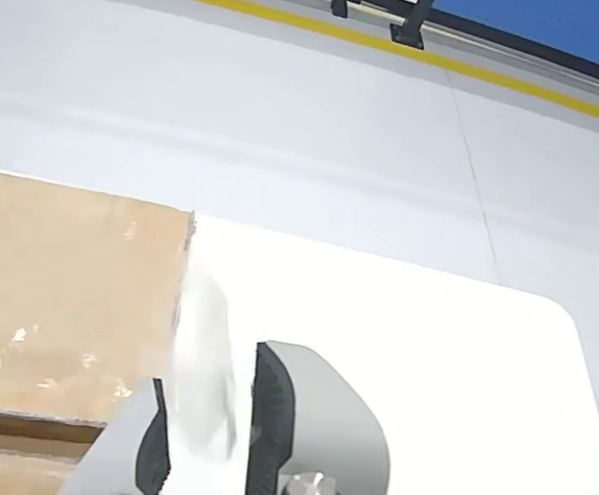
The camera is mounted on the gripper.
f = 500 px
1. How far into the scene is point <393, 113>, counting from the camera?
1.94m
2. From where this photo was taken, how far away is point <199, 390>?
0.34m
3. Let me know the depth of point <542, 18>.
2.26m
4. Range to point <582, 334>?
1.51m
